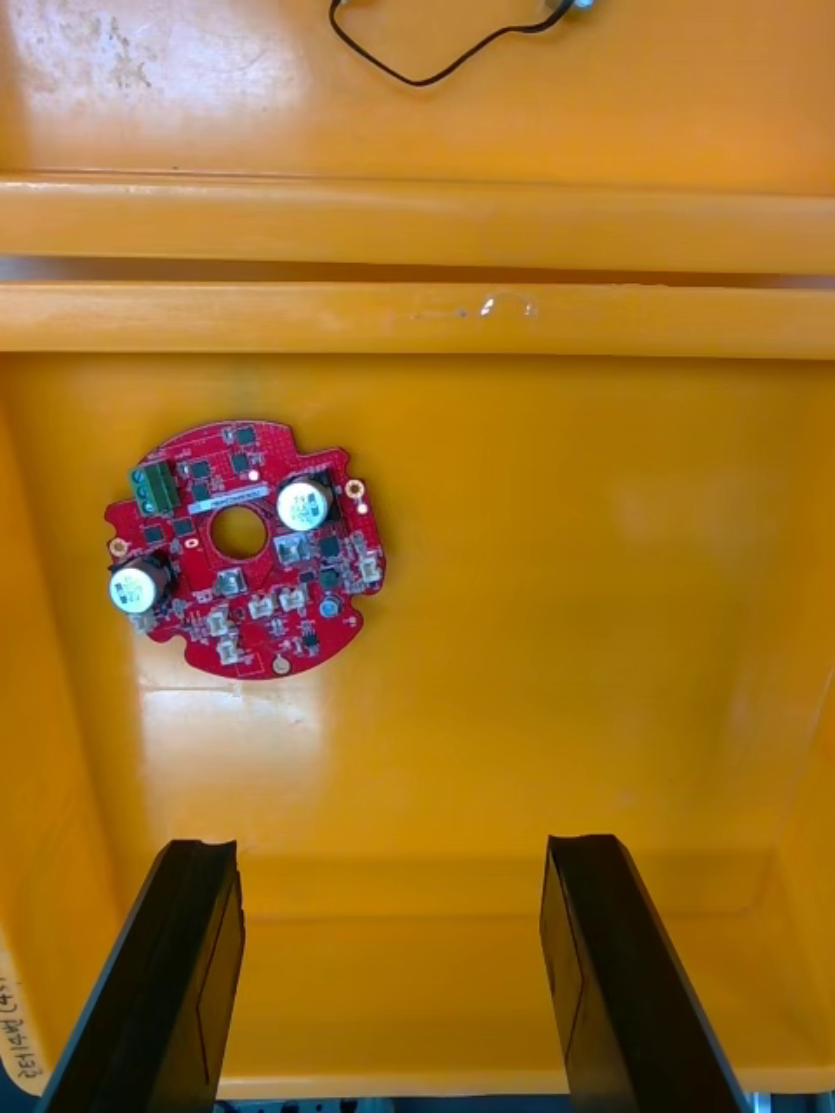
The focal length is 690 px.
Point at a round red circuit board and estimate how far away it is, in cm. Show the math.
Position in the image: (242, 548)
Endpoints: (114, 562), (379, 539)
Apparent span = √((379 - 114)² + (562 - 539)²) = 266 px
True span ≈ 9.2 cm
Distance = focal length · true span / apparent span = 690 · 9.2 / 266 = 23.9 cm
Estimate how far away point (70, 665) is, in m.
0.26
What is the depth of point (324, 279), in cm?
14.7
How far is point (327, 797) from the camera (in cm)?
29.0
